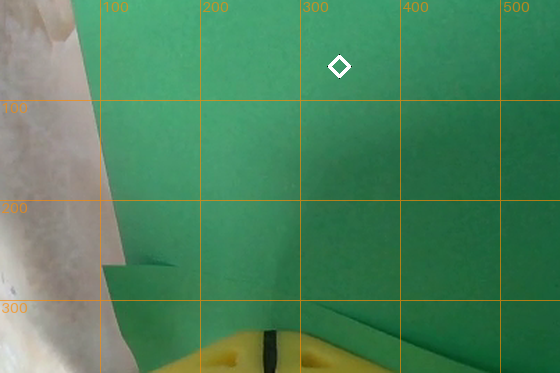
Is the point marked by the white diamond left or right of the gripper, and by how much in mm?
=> 9 millimeters right.
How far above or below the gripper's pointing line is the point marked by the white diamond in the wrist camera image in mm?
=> 51 millimeters up.
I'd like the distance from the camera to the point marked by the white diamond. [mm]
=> Around 74 millimeters.
